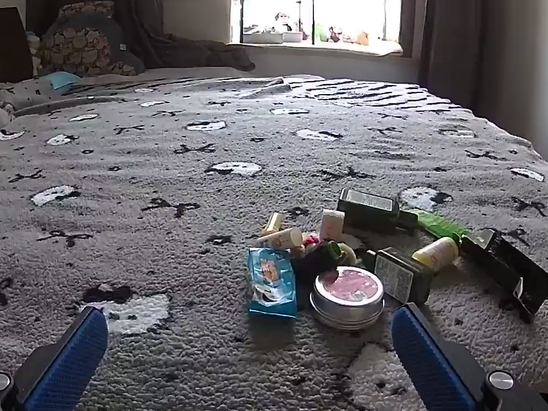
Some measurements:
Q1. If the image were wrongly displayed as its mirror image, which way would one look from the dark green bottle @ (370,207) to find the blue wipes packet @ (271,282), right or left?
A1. right

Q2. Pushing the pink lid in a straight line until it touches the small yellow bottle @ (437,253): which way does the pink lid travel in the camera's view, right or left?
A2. right

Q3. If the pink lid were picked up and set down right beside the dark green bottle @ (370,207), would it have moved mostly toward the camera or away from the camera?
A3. away from the camera

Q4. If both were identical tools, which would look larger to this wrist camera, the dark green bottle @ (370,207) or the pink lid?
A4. the pink lid

